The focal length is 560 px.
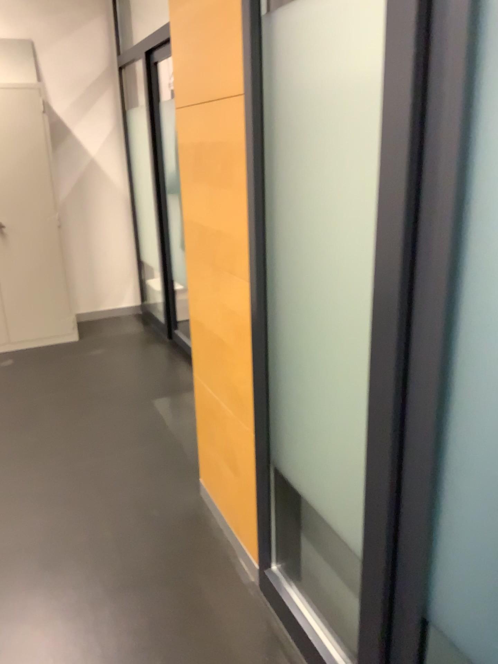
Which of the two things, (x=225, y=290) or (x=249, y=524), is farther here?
(x=249, y=524)

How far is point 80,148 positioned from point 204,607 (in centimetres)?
382

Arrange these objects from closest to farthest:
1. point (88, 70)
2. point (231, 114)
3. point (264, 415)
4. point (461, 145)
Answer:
point (461, 145) < point (231, 114) < point (264, 415) < point (88, 70)

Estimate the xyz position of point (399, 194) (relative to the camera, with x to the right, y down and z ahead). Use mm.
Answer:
(261, -224, 957)

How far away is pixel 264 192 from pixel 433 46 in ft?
2.17

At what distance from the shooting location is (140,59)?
4.57 meters

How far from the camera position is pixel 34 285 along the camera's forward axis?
4199mm

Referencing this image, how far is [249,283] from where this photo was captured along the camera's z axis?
159cm

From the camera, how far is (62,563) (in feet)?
6.71

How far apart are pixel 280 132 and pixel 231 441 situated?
1.07 metres

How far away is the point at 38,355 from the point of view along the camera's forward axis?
13.5 ft

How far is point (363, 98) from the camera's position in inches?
40.6

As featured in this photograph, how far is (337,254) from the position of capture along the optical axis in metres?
1.21

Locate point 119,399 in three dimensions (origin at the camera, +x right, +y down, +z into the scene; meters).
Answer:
(-0.78, 0.45, 3.36)

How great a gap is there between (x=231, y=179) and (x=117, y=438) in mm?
1762

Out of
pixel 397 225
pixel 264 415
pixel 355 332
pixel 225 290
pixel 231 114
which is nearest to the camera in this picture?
pixel 397 225

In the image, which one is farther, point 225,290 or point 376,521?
point 225,290

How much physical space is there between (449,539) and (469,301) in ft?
1.51

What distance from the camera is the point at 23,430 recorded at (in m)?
3.01

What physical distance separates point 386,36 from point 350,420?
0.76 meters

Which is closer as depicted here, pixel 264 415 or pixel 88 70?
pixel 264 415

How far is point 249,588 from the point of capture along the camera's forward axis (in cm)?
191

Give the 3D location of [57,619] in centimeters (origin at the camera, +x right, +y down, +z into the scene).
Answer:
(-62, 96, 181)
